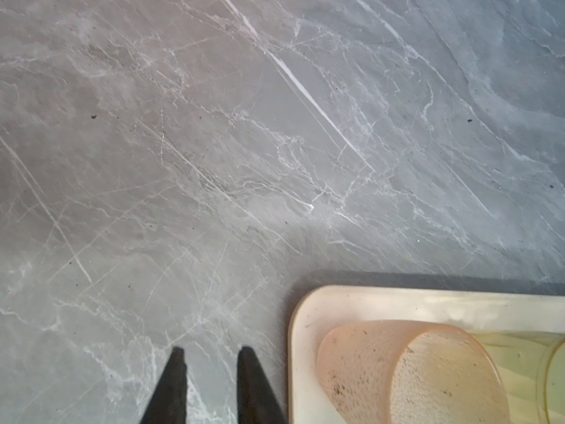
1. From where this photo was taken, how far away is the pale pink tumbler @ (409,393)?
24.3 cm
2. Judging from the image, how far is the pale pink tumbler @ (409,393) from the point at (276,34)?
27.3 cm
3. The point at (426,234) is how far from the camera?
31.4 cm
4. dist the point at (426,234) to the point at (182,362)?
27.1 cm
